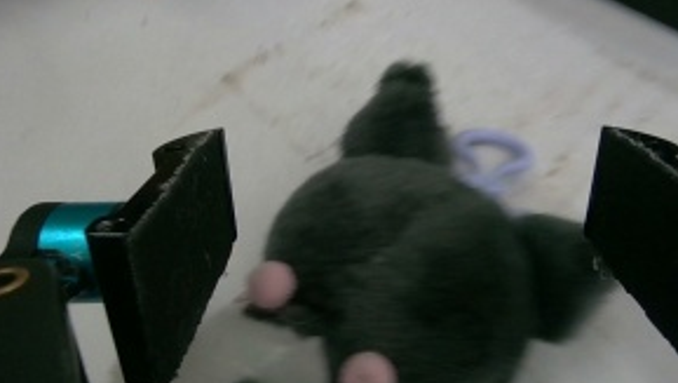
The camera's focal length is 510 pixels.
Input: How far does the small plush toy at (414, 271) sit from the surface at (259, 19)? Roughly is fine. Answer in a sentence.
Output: Measured in 3D, the distance from the surface at (259, 19) to the small plush toy at (414, 271) is 178 mm.
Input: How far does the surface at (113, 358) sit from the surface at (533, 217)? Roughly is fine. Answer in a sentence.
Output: Measured in 3D, the distance from the surface at (533, 217) to the surface at (113, 358) is 128 mm.
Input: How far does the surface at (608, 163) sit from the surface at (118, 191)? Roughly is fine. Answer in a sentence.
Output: Measured in 3D, the distance from the surface at (118, 191) to the surface at (608, 163) is 167 mm.
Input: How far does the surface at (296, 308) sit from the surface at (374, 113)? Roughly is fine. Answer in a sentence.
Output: Measured in 3D, the distance from the surface at (374, 113) to the surface at (296, 308) is 61 mm.
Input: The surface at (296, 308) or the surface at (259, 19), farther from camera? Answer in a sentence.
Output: Of the pair the surface at (296, 308) and the surface at (259, 19), the one farther out is the surface at (259, 19).
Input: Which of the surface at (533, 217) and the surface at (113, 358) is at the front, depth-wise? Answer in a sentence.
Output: Between the surface at (533, 217) and the surface at (113, 358), the one that comes first in depth is the surface at (533, 217).
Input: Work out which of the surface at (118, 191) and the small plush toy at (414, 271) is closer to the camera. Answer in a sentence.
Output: Looking at the surface at (118, 191) and the small plush toy at (414, 271), what sits nearer the lens is the small plush toy at (414, 271).
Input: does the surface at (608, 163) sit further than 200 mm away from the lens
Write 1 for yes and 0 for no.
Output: 0
